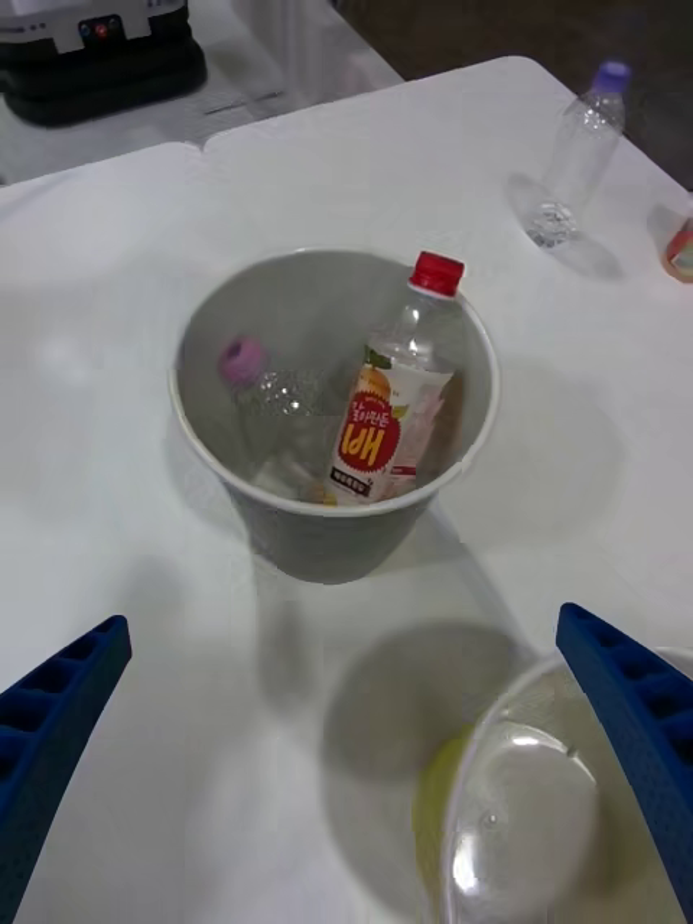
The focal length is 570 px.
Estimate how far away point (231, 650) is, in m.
0.489
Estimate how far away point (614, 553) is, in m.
0.551
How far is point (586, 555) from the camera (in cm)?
55.0
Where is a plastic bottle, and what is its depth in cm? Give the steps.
Location: (588, 133)
Edges: (556, 143), (607, 166)
Size in pixels = √((607 - 556)² + (166 - 143)²) = 56 px
Actual size ≈ 6.5 cm
Distance = focal length × actual size / size in pixels = 570 × 6.5 / 56 = 66.2 cm
